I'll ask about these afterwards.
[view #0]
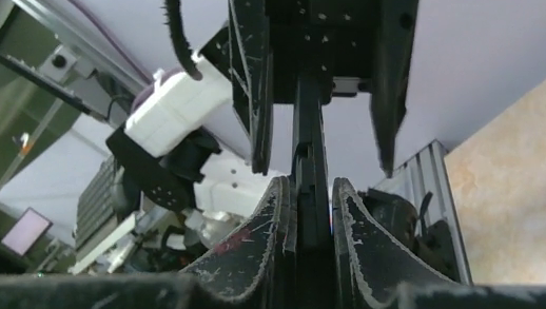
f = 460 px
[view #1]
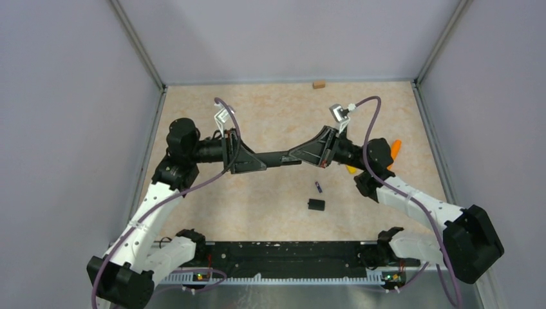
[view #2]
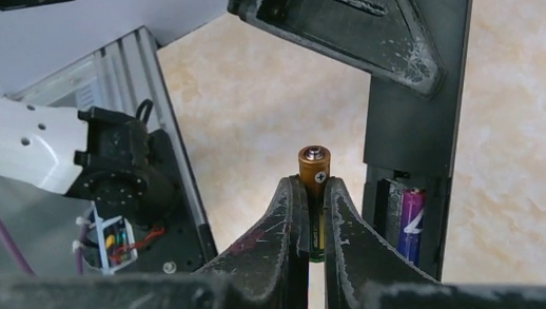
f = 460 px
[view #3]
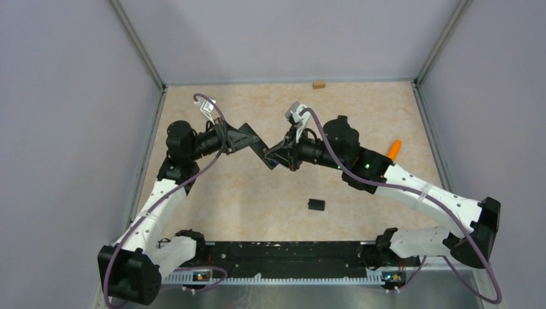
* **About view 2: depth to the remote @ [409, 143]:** 18.0 centimetres.
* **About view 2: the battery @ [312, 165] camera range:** 13.5 centimetres.
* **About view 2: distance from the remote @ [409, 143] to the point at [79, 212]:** 51.8 centimetres.
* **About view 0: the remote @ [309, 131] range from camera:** 16.6 centimetres.
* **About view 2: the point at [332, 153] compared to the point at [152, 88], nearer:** The point at [332, 153].
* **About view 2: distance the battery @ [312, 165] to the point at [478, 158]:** 36.9 centimetres.
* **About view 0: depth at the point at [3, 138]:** 358.8 centimetres.
